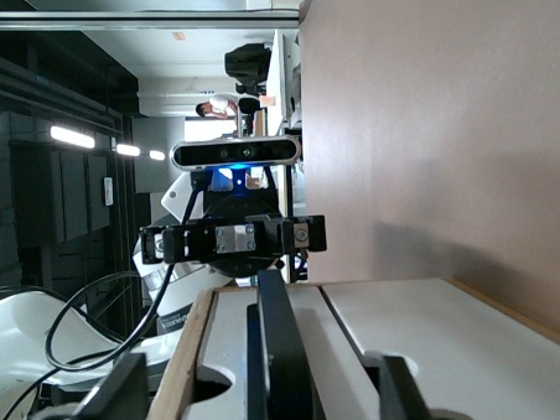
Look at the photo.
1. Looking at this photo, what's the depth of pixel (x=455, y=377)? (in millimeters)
About 209 millimeters.
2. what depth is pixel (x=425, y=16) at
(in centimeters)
About 45.0 centimeters.
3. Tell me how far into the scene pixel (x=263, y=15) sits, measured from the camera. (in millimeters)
About 1316 millimeters.
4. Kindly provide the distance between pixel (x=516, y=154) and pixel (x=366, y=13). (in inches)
About 17.2 inches.
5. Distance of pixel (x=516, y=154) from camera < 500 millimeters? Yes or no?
Yes.
